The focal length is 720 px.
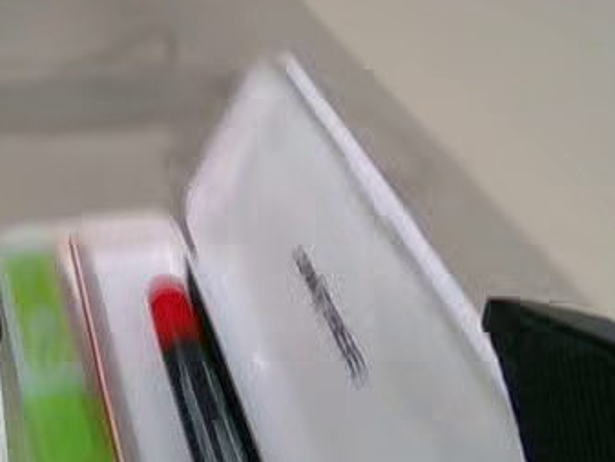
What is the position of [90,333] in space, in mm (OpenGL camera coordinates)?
(-85, -40, -272)

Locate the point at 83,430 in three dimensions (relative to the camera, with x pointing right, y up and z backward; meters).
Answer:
(-0.078, -0.069, -0.239)

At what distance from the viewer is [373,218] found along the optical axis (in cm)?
21.9

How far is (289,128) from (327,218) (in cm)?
4.0

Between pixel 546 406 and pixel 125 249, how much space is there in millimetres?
245

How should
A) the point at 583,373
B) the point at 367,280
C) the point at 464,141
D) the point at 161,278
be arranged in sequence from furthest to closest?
the point at 464,141, the point at 161,278, the point at 367,280, the point at 583,373

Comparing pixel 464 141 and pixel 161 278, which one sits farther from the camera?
pixel 464 141

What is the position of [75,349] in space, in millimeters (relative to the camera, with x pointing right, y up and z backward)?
(-89, -45, -265)

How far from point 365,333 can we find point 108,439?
9.7 centimetres

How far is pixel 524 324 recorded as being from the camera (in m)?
0.097

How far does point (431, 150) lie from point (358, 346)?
23.2 centimetres

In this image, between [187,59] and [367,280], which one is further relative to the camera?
[187,59]

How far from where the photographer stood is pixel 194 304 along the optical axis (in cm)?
28.8

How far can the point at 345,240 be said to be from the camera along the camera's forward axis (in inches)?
8.95

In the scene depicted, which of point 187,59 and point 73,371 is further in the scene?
point 187,59

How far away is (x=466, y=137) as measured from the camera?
1.462 ft

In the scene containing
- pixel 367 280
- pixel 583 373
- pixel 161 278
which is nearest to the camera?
pixel 583 373

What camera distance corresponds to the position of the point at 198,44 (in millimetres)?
484

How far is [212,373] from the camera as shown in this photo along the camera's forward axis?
0.260 meters

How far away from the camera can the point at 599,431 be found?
0.079 metres

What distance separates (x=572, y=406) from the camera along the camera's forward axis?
0.277ft
